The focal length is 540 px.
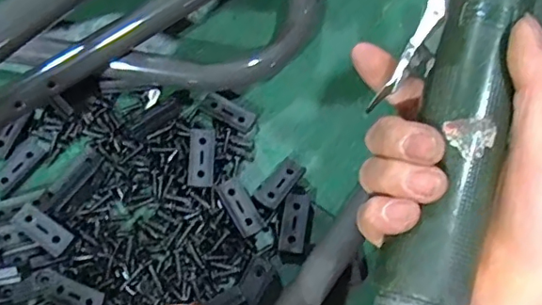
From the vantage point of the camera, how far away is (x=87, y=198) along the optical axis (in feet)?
1.031

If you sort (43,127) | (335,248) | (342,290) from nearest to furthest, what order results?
(335,248) < (342,290) < (43,127)

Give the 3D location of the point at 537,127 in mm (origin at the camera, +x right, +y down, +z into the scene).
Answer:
(112, -10, 226)

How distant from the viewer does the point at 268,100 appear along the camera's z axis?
0.353 meters

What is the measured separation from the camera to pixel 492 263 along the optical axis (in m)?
0.232

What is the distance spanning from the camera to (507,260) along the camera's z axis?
22.8 cm

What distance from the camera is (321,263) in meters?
0.273

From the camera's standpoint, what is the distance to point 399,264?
222mm

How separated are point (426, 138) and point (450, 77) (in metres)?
0.034

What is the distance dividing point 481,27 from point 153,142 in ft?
0.625

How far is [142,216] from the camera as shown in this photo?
316mm

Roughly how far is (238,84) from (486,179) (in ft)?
0.581

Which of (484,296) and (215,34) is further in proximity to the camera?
(215,34)

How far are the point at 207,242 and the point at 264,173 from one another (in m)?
0.056

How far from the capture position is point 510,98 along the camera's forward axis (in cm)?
23.4

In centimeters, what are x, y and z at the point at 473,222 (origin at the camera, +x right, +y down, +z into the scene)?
(8.4, 2.9, 22.3)

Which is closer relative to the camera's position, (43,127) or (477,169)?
(477,169)

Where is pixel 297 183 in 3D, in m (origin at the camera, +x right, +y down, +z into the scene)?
(0.016, 0.019, 0.329)

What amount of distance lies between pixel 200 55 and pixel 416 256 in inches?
8.21

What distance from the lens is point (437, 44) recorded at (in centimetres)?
25.2

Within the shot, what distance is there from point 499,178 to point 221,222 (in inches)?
5.94

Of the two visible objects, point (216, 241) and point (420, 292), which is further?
point (216, 241)

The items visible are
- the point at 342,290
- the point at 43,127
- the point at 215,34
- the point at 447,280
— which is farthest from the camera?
the point at 215,34
